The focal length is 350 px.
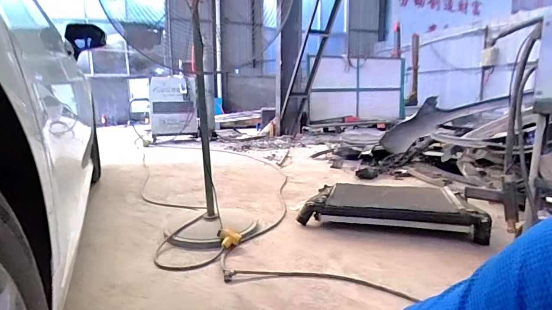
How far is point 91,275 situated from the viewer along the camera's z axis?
125.4 cm

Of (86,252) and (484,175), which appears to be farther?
(484,175)

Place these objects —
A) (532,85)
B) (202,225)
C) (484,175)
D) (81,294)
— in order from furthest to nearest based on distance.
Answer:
(484,175) → (202,225) → (81,294) → (532,85)

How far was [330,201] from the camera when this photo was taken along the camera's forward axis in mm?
1741

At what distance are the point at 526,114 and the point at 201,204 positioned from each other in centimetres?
179.6

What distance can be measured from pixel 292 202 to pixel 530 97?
4.700 feet

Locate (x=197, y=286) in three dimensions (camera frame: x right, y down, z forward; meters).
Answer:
(-0.271, 0.455, 1.195)

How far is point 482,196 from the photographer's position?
4.205ft

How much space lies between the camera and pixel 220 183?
2756mm

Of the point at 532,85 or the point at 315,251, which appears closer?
the point at 532,85

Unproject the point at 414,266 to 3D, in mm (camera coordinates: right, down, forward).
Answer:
(526, 421, 1308)

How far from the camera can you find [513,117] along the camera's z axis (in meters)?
1.151

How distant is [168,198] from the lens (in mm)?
2388

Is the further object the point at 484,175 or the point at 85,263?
the point at 484,175

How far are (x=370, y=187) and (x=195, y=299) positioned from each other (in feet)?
4.035

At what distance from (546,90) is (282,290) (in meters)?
1.012

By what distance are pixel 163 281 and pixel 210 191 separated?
1.732 feet

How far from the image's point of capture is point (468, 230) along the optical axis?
1523mm

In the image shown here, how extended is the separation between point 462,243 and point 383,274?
0.488 m

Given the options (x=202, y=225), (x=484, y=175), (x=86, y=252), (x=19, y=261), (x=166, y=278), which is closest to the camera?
(x=19, y=261)

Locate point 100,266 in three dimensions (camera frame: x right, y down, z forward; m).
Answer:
(-0.672, 0.428, 1.324)

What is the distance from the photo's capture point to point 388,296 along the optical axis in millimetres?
1116

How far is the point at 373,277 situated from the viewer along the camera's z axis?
1226 millimetres
